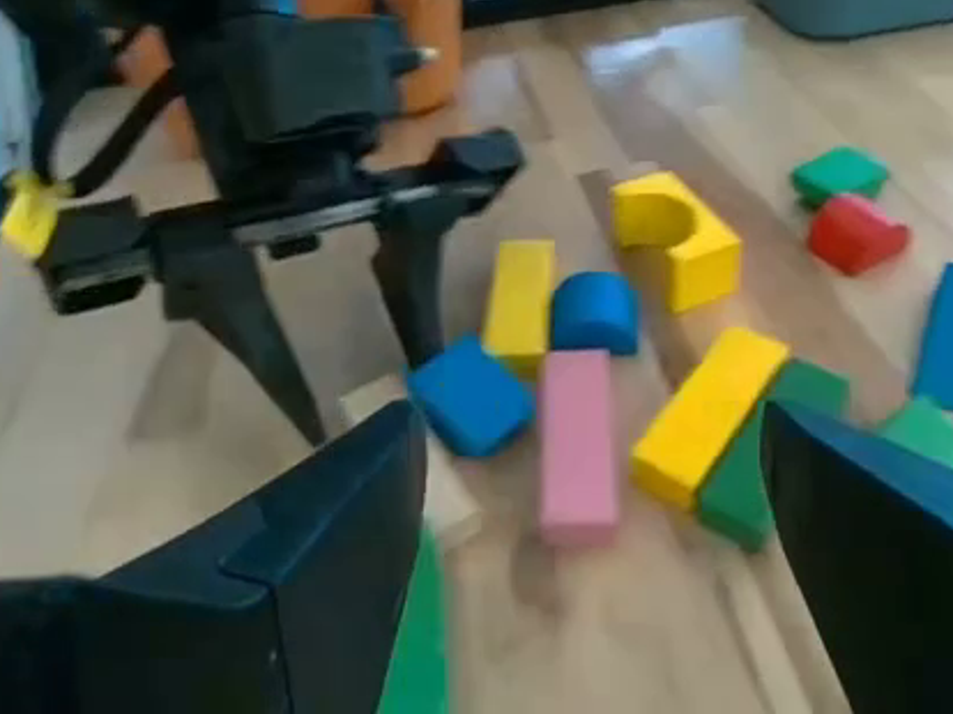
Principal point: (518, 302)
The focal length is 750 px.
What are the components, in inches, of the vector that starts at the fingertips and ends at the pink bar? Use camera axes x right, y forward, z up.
(0.2, 5.6, -1.5)
